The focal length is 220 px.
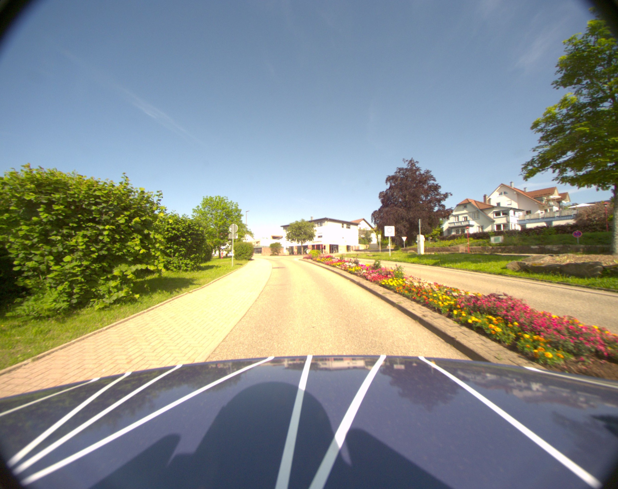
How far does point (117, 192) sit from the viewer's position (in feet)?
17.1

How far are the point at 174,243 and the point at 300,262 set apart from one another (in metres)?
13.1

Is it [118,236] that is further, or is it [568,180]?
[568,180]

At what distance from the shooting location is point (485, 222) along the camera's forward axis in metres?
43.4

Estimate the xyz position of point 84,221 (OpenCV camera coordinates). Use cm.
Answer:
(-466, -52, 449)

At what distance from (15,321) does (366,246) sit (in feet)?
217

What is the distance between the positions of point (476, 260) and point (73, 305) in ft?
56.5

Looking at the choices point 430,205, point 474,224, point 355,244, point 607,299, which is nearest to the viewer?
point 607,299

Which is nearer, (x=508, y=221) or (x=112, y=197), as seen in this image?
(x=112, y=197)

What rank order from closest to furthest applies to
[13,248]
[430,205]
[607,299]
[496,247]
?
[13,248] < [607,299] < [496,247] < [430,205]

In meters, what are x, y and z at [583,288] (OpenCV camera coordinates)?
(8.44, 1.29, 6.70)

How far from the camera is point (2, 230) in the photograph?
477 centimetres

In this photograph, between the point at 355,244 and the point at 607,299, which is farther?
the point at 355,244

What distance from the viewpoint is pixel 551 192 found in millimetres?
49218

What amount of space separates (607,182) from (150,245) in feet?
50.8

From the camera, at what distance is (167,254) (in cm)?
1023

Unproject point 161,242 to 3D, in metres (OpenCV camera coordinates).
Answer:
(-4.11, -0.12, 5.99)

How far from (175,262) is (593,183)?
17530mm

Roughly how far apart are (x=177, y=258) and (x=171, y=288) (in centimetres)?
262

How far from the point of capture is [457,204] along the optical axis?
155 feet

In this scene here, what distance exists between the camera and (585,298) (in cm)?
613

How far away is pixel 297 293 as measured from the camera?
7.79 metres

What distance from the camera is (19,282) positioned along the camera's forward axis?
17.0 ft
